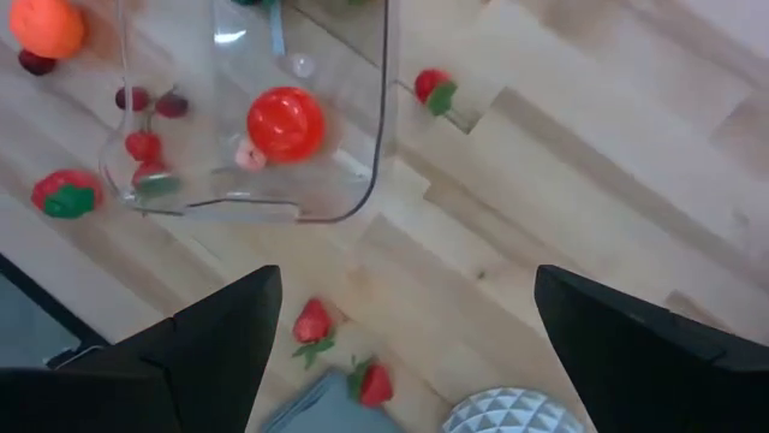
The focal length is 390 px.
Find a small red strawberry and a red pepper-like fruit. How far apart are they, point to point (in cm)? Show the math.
Small red strawberry: pixel (434, 84), depth ≈ 27.4 cm
Red pepper-like fruit: pixel (67, 194), depth ≈ 32.5 cm
Gap in the image plane ≈ 31.0 cm
Depth gap = 32.5 - 27.4 = 5.1 cm
Straight-line distance = √(gap in the image plane² + depth gap²) = √(31.0² + 5.1²) = 31.4 cm
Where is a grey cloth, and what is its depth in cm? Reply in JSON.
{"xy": [325, 413], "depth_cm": 32.3}
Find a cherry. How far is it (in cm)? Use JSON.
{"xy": [39, 65], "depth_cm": 33.7}
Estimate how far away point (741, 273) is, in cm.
26.4
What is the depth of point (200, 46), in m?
0.317
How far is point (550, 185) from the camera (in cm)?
28.1
